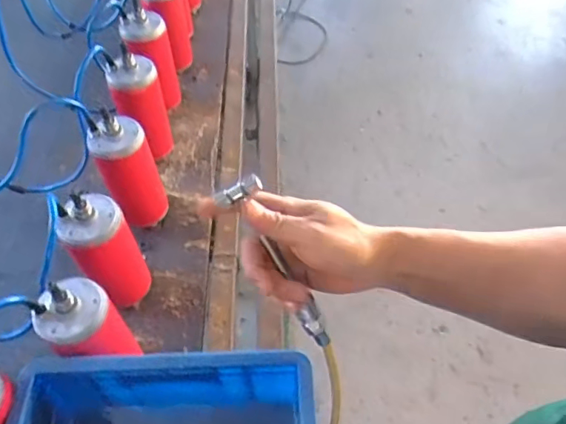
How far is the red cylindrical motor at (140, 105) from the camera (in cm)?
82.1
